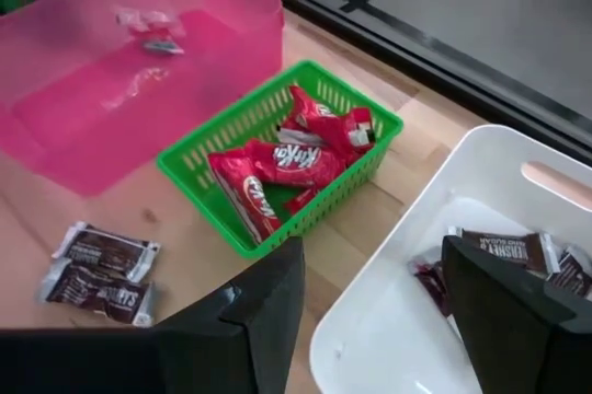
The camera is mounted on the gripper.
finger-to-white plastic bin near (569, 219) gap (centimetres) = 20
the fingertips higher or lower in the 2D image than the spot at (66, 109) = lower
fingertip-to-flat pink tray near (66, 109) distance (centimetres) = 40
